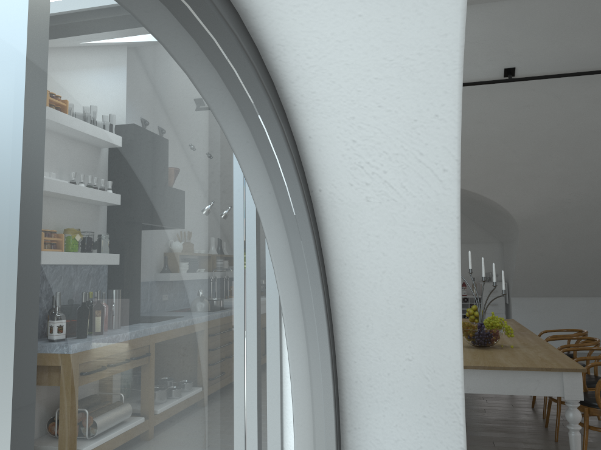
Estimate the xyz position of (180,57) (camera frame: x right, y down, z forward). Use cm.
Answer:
(-345, -481, 1537)

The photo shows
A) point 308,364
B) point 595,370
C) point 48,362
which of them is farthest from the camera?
point 48,362

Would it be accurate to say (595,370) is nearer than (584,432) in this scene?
No

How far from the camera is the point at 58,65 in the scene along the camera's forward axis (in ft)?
105

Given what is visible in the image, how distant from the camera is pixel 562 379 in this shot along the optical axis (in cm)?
352

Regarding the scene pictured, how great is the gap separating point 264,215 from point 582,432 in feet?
35.6

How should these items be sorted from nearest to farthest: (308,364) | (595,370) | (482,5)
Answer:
1. (595,370)
2. (482,5)
3. (308,364)

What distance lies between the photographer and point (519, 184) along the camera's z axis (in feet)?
24.0

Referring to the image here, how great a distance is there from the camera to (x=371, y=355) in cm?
113

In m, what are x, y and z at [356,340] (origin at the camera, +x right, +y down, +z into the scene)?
(0.12, 0.24, 1.13)

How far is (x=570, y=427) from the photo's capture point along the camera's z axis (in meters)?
3.50

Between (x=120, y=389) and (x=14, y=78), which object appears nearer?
(x=14, y=78)

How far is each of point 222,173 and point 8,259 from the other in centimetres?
1656

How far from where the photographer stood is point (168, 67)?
3177 centimetres

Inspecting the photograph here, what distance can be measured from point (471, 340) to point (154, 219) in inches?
1204

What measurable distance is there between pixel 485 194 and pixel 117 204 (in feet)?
96.4

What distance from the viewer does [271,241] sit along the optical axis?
1463cm

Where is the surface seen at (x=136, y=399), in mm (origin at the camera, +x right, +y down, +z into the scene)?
(-9475, 10117, 31456)

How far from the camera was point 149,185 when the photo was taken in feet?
109

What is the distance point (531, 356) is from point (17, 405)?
15309mm

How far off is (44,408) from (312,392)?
25.1 meters

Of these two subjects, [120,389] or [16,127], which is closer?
[16,127]

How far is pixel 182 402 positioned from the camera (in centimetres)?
3031
